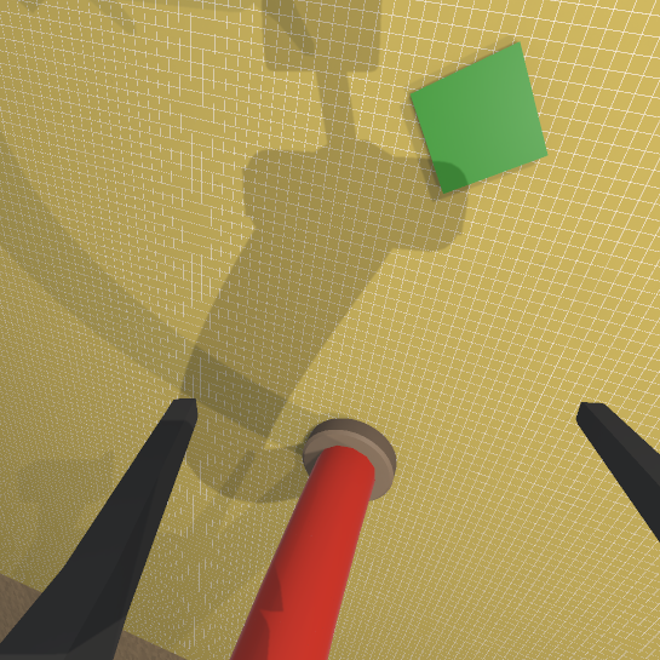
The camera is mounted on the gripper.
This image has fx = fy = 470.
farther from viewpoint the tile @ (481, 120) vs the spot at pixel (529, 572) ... the spot at pixel (529, 572)
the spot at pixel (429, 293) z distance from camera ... 36.0 centimeters
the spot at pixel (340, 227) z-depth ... 35.7 centimeters
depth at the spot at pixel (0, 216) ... 45.6 centimeters
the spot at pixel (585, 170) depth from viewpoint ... 29.2 centimeters
